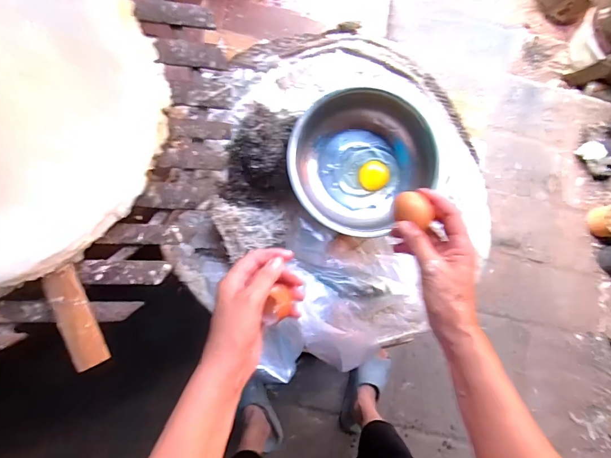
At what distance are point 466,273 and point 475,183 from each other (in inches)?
9.58

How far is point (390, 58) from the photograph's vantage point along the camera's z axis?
564 millimetres

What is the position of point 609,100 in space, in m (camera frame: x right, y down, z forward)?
(1.088, -0.462, 1.279)

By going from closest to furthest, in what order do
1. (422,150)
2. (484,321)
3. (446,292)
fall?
(446,292) → (422,150) → (484,321)

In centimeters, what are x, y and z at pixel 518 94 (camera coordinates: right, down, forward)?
(74.5, -47.0, 127.2)

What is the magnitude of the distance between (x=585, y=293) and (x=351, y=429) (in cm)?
92.3

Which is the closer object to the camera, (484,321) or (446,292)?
(446,292)

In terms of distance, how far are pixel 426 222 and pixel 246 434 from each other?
0.904 meters

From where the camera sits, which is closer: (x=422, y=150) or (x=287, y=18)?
(x=422, y=150)

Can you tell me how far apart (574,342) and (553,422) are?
289mm

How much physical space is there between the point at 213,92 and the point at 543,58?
1686 mm

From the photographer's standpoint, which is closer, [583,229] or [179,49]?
[179,49]

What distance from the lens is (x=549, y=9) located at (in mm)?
1682

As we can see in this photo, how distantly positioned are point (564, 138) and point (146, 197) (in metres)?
1.423

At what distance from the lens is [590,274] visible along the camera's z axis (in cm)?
123.3

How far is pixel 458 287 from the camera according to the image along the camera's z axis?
36.5cm

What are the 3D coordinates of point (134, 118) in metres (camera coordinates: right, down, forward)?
(-0.168, -0.110, 0.392)

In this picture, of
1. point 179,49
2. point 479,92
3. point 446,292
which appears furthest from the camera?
point 479,92

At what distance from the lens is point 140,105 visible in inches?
15.49

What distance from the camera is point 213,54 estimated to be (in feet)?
1.375

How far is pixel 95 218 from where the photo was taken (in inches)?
14.73

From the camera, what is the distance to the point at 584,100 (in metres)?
1.290

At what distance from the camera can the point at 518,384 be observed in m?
1.229
